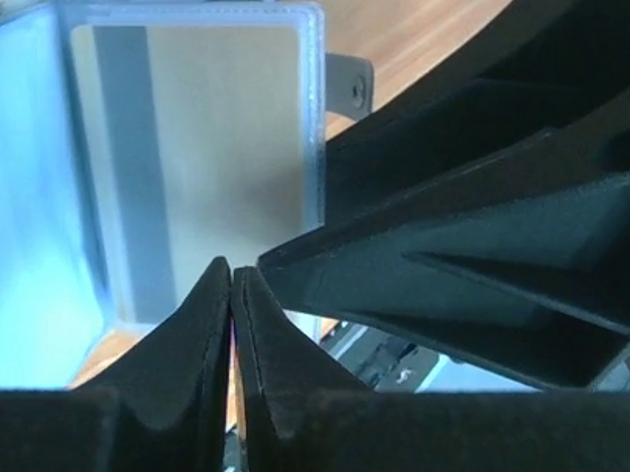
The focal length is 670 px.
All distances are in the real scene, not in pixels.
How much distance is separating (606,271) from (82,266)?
12.1 centimetres

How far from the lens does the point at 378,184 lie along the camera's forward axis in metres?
0.172

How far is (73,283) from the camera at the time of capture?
6.35 inches

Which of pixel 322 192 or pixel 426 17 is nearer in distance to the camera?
pixel 322 192

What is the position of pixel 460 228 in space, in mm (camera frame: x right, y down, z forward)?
(29, -2, 142)

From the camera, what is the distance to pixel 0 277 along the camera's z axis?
0.442 ft

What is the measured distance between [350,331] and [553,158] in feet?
0.752

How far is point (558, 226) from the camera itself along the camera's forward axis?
5.70 inches

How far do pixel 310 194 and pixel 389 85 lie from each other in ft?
0.508

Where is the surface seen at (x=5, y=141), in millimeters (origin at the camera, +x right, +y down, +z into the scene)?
(-64, -20, 131)

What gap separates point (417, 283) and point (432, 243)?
1.3cm

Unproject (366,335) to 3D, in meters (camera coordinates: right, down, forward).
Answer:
(0.026, 0.052, 0.369)

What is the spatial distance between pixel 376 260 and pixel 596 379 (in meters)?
0.057

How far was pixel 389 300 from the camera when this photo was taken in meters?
0.157

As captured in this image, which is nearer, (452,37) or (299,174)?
(299,174)

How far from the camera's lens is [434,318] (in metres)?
0.163

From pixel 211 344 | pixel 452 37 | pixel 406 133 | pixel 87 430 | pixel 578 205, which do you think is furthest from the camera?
pixel 452 37

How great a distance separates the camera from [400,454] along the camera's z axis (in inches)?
1.31

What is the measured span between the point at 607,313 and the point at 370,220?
53 millimetres

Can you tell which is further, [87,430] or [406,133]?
[406,133]

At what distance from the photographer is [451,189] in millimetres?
139

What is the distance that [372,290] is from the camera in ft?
0.506

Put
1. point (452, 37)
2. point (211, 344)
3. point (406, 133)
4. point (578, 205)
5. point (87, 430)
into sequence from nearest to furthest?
1. point (87, 430)
2. point (211, 344)
3. point (578, 205)
4. point (406, 133)
5. point (452, 37)
